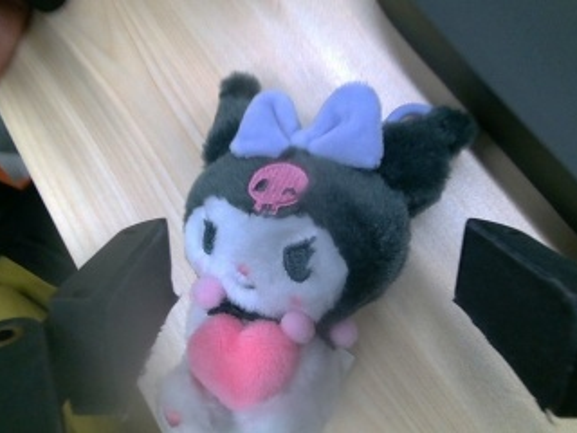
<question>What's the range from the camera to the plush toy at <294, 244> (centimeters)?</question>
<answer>9.4 centimeters</answer>
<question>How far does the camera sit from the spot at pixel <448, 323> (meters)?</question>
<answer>0.144 meters</answer>
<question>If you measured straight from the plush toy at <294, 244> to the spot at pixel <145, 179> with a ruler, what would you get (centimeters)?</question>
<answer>11.1 centimeters</answer>
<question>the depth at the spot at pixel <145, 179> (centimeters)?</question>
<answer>17.9 centimeters</answer>
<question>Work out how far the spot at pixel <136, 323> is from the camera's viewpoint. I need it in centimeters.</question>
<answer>7.1 centimeters</answer>
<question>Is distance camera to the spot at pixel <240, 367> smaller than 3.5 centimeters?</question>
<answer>No</answer>
